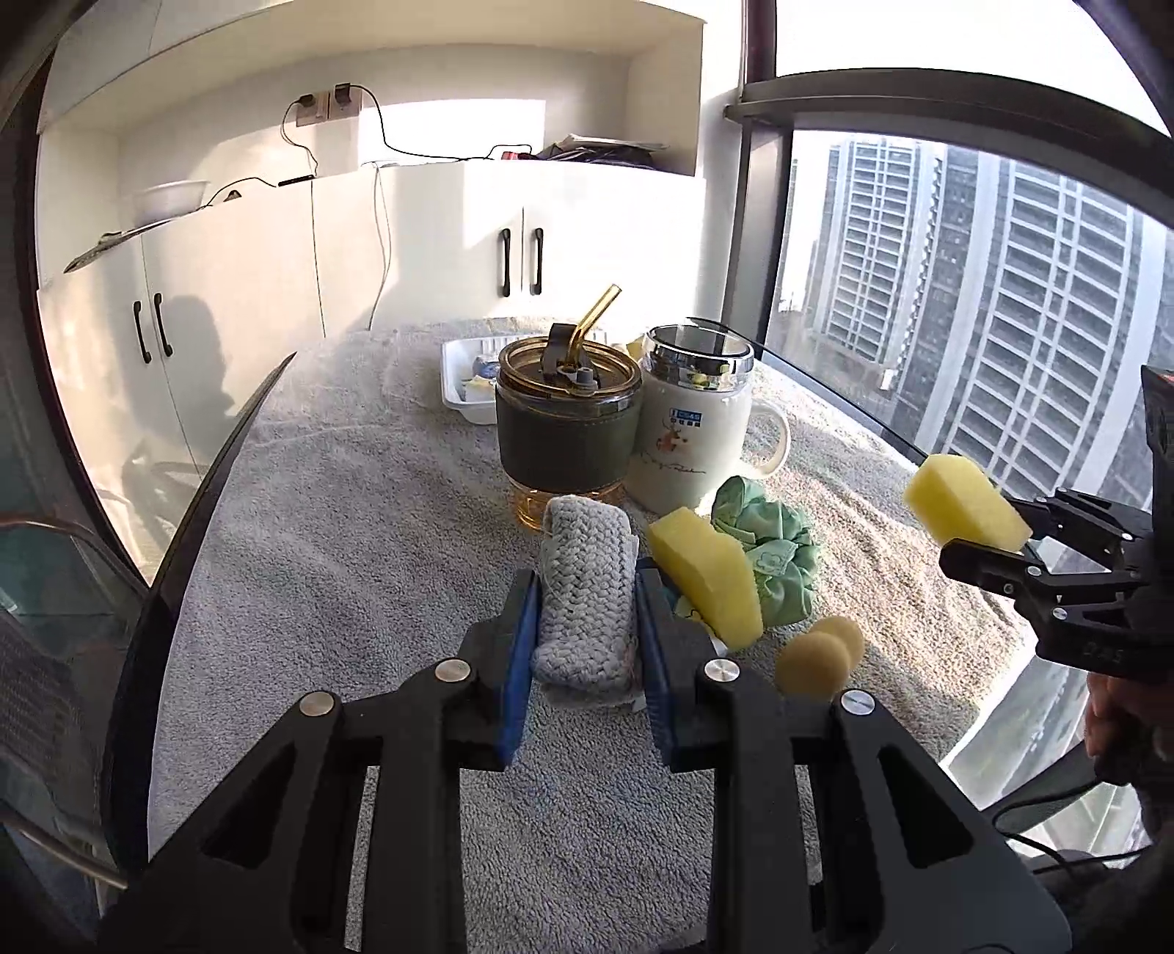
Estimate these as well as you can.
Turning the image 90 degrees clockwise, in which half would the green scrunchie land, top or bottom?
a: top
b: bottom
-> b
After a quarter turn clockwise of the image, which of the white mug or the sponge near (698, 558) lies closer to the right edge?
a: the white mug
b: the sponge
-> a
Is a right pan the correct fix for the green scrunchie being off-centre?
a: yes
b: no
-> a
